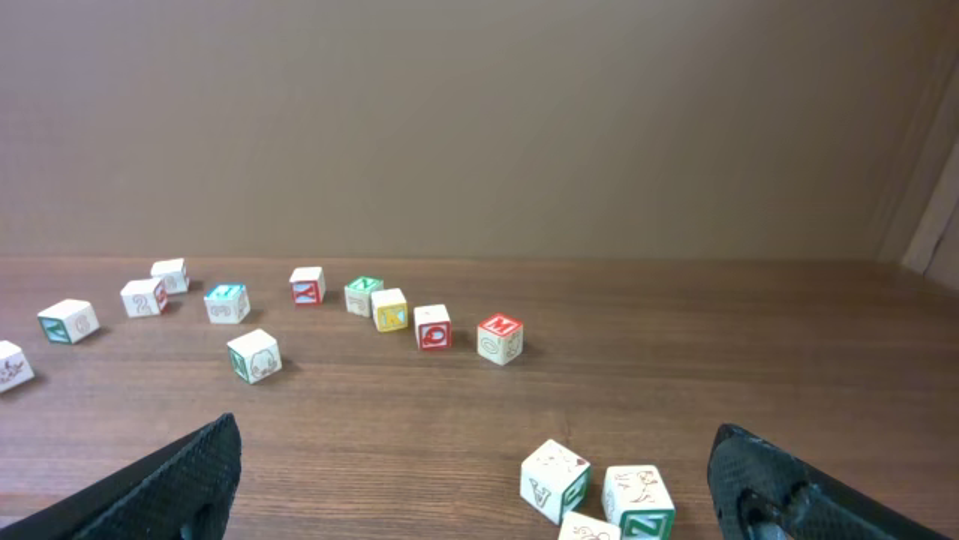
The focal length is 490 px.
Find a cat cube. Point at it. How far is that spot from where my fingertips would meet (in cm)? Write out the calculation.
Where the fingertips would meet: at (473, 447), depth ≈ 9.5 cm
Cat cube: at (555, 477), depth ≈ 28.4 cm
Forward = object depth - fingertip depth = 28.4 - 9.5 = 18.9 cm
Right of the fingertips ≈ 4.7 cm
Down from the fingertips ≈ 8.8 cm
Straight-line distance = √(forward² + right² + down²) = √(18.9² + 4.7² + 8.8²) = 21.4 cm
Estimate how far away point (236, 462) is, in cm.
9.4
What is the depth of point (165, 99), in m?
0.564
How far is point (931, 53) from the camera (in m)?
0.532
